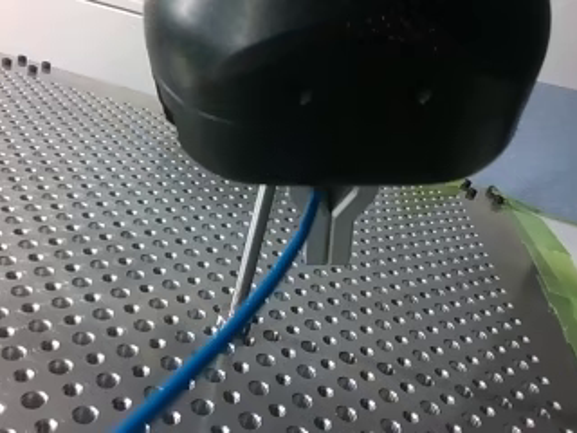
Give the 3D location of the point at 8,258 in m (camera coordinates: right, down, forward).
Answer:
(-0.144, 0.022, 0.281)

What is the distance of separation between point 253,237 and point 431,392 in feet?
0.379

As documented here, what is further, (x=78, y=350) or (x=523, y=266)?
(x=523, y=266)

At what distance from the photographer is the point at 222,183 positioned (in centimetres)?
44.5

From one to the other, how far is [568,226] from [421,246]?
26.2 centimetres

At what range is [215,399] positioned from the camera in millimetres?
225

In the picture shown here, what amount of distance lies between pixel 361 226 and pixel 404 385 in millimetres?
186

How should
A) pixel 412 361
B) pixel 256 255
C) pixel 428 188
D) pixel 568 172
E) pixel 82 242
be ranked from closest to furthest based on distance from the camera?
pixel 256 255
pixel 412 361
pixel 82 242
pixel 428 188
pixel 568 172

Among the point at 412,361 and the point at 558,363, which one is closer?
the point at 412,361

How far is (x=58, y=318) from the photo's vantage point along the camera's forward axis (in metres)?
0.246

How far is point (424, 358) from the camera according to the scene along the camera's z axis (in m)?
0.294

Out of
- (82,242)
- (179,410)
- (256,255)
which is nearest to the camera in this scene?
(179,410)

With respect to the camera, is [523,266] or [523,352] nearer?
[523,352]

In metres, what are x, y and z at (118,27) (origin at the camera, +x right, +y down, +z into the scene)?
(-0.328, -0.362, 1.067)

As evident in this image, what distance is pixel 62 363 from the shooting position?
0.225 meters

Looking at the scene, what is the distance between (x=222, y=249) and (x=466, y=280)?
17.7cm

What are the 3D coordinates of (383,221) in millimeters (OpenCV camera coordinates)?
(79, 4, 460)

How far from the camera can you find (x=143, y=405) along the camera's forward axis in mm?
212

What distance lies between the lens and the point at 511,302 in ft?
1.240

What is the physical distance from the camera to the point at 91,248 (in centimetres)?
30.7

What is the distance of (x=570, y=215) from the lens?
69.3 centimetres

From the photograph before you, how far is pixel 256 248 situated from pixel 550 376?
185mm
